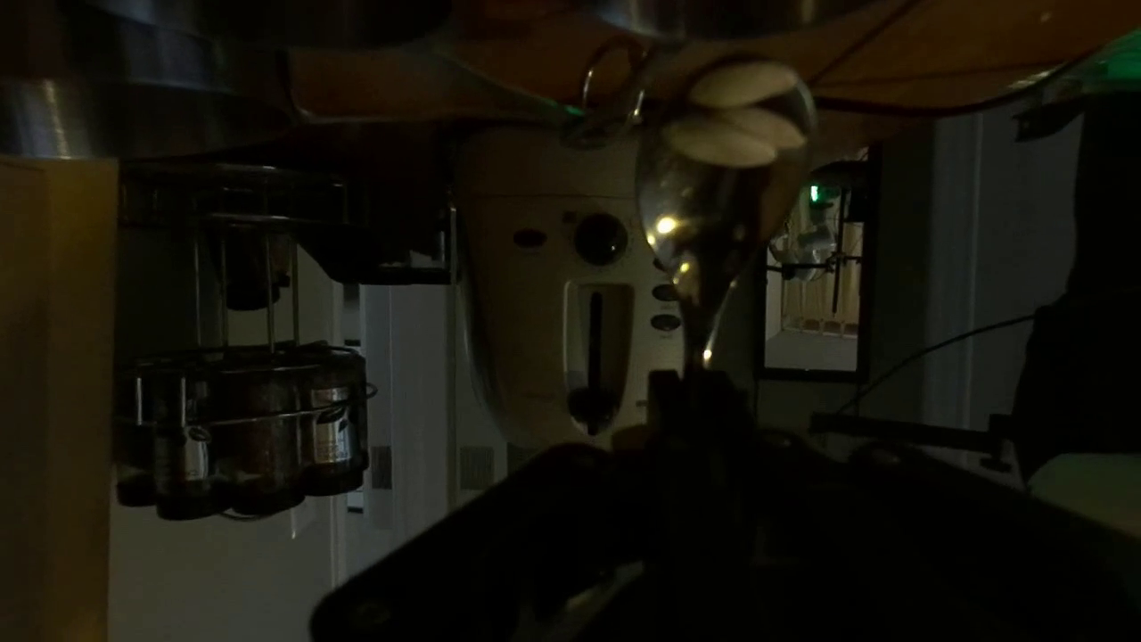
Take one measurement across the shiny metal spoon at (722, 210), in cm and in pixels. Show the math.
True span ≈ 3.2 cm
Edges: (637, 165), (771, 237)
Span in pixels = √((771 − 637)² + (237 − 165)²) = 152 px
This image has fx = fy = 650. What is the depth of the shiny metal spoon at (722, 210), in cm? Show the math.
Depth = focal length × true span ÷ span in pixels = 650 × 3.2 ÷ 152 = 13.7 cm
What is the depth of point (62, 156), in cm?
18.5
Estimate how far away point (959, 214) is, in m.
2.027
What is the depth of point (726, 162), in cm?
13.1
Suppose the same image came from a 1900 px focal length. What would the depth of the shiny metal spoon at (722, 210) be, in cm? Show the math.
Depth = focal length × true span ÷ span in pixels = 1900 × 3.2 ÷ 152 = 40.0 cm
